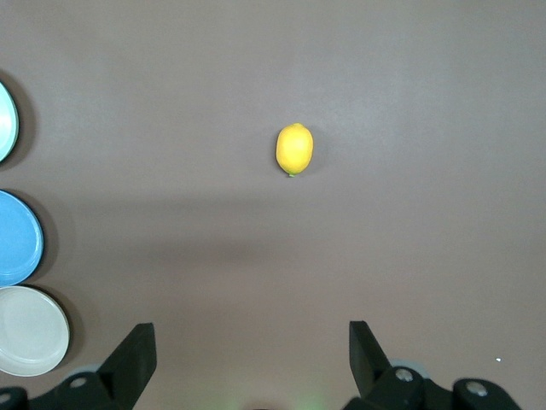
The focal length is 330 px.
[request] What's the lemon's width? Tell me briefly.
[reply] The width across the lemon works out to 2.4 inches.
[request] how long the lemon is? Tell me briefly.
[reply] End to end, the lemon spans about 3.5 inches.
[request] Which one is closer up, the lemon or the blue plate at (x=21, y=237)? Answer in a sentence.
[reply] Looking at the lemon and the blue plate at (x=21, y=237), what sits nearer the lens is the lemon.
